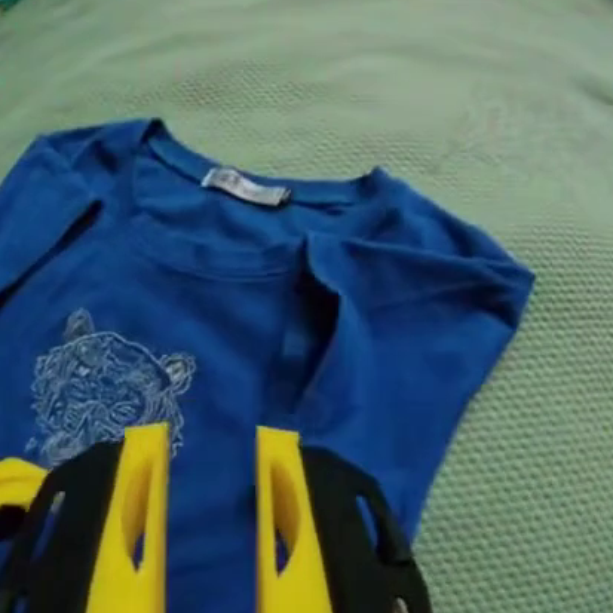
**Question:** depth from camera for the point at (382, 88)
**Answer:** 43.3 cm

**Question:** Measure the point at (382, 88) to the point at (410, 241), straight line.
**Answer:** 22.0 cm

**Question:** i need the depth for the point at (541, 376)
**Answer:** 28.5 cm

**Question:** How far does the point at (425, 146) lie from the point of view of this shot?
**Answer:** 38.7 cm

